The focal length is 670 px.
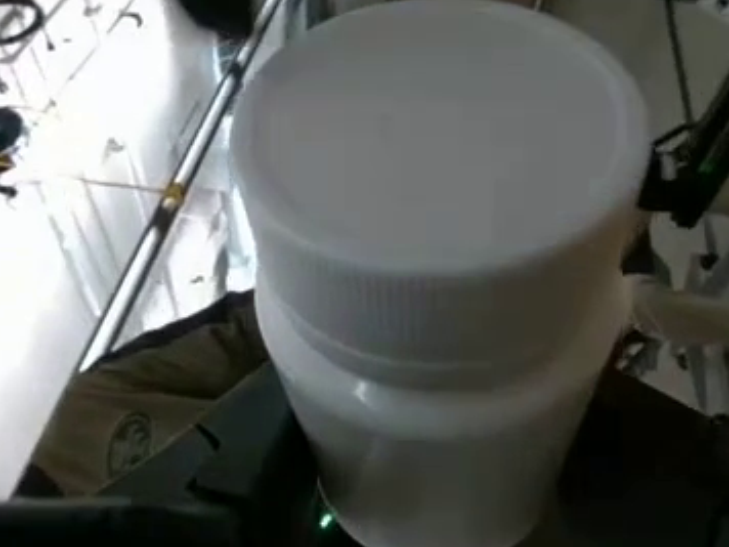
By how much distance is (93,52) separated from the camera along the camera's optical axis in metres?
3.616

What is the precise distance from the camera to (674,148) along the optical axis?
2.393 ft

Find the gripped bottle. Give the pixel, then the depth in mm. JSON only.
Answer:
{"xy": [431, 242], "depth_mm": 47}

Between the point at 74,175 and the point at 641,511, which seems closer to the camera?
the point at 641,511

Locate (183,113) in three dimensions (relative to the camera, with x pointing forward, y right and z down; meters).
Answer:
(4.812, -1.330, -1.174)

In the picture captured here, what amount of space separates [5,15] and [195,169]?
3.552ft

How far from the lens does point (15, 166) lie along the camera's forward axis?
9.421 feet

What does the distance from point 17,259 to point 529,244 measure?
3756 mm

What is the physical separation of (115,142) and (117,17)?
2.391 ft

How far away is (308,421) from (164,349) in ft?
2.199

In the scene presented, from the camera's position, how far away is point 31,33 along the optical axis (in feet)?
8.832

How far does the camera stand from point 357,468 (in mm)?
69

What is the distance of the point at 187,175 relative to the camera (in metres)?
3.278

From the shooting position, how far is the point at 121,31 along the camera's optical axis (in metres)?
3.846

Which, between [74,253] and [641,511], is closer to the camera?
[641,511]

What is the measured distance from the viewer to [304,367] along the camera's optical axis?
0.200 feet

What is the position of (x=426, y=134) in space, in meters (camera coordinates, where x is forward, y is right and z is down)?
(0.053, 0.005, -0.011)
